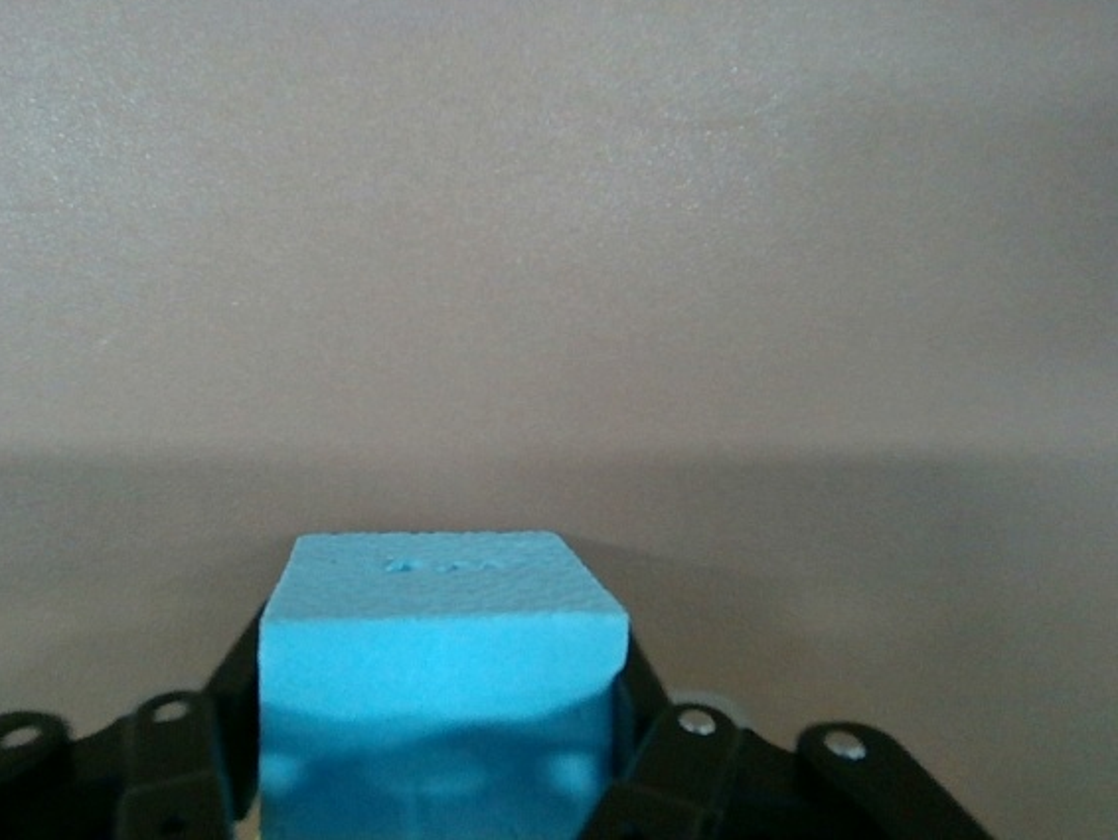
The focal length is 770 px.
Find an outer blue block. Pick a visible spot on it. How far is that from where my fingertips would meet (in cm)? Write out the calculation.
Where the fingertips would meet: pixel (444, 663), depth ~ 16.4 cm
Outer blue block: pixel (439, 667), depth ~ 11.8 cm
Ahead = object depth - fingertip depth = 11.8 - 16.4 = -4.6 cm
Right of the fingertips ~ 0.2 cm
Down from the fingertips ~ -1.7 cm
Total distance = sqrt(ahead**2 + right**2 + down**2) = sqrt((-4.6)**2 + 0.2**2 + (-1.7)**2) = 4.9 cm
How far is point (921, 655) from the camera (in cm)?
18.7
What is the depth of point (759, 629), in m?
0.183
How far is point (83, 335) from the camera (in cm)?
16.7
